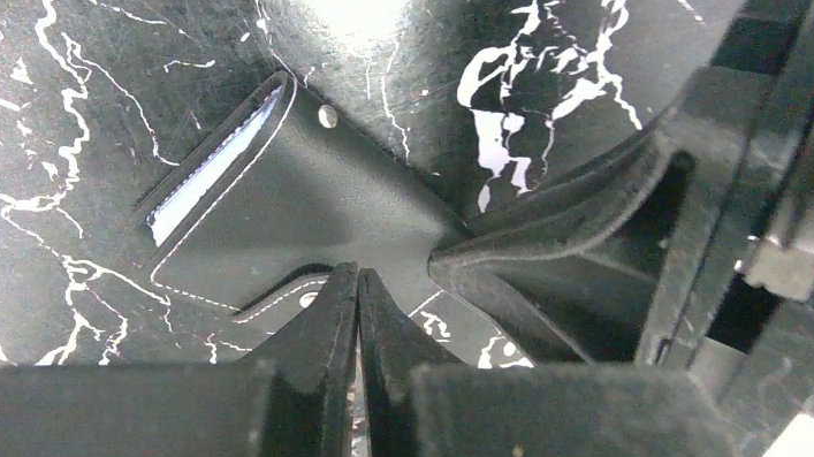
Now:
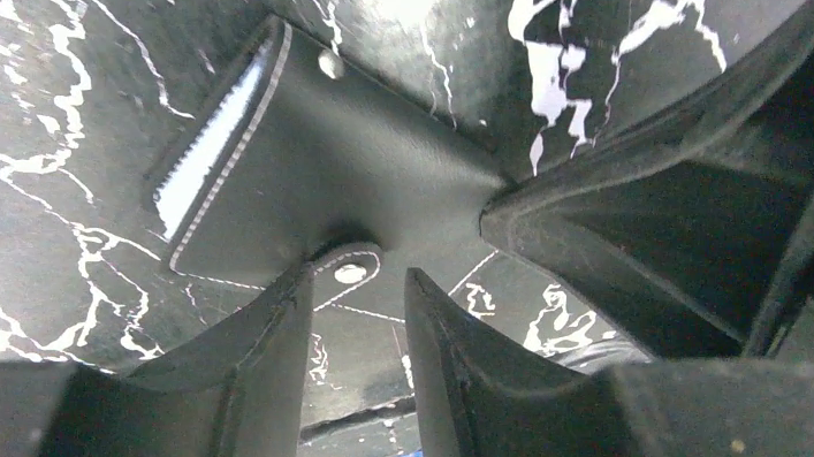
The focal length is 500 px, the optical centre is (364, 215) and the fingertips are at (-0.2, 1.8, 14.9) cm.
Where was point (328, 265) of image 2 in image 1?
[294, 291]
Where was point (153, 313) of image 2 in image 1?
[131, 338]
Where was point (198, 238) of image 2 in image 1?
[185, 254]
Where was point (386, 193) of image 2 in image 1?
[355, 229]
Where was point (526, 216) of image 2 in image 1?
[464, 268]
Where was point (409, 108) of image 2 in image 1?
[384, 157]
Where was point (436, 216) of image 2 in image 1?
[395, 254]
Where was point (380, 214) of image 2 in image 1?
[348, 247]
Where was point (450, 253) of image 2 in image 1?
[406, 286]
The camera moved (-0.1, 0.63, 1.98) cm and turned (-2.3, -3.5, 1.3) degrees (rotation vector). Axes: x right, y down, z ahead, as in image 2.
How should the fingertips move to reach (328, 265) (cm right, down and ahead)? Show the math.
Same point in image 1: (294, 291)
Lens distortion: small
Without the rotation = (294, 291) rotated by (2.3, 3.5, -1.3) degrees = (327, 271)
Disparity in y = 271 - 265 = 6 px, too small to triangulate
Estimated depth ~ 14.8 cm
Right of the camera = (x - centre x) * depth / focal length = (328 - 364) * 14.8 / 500 = -1.1 cm
Down from the camera = (y - centre y) * depth / focal length = (265 - 215) * 14.8 / 500 = 1.5 cm
From the fingertips = (right, down, depth) - fingertips = (-1.1, 1.5, 14.8) - (-0.2, 1.8, 14.9) = (-0.9, -0.3, -0.1) cm
Between the fingers? yes
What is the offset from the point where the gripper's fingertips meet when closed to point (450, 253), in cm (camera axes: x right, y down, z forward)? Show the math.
Same point in image 1: (406, 286)
Lens distortion: small
Without the rotation = (406, 286) rotated by (2.3, 3.5, -1.3) degrees = (438, 265)
Disparity in x = 438 - 450 = -12 px
Pixels from centre = 438 - 364 = 74 px
Depth = (focal length * move right - pixels from centre * move ahead) / disparity = (500 * (-0.1) - 74 * 1.98) / (-12) = (-50 - 146.52) / (-12) = -196.52 / (-12) = 16.4 cm
Right of the camera = (x - centre x) * depth / focal length = (450 - 364) * 16.4 / 500 = 2.8 cm
Down from the camera = (y - centre y) * depth / focal length = (253 - 215) * 16.4 / 500 = 1.2 cm
From the fingertips = (right, down, depth) - fingertips = (2.8, 1.2, 16.4) - (-0.2, 1.8, 14.9) = (3.0, -0.6, 1.5) cm
Between the fingers? maybe
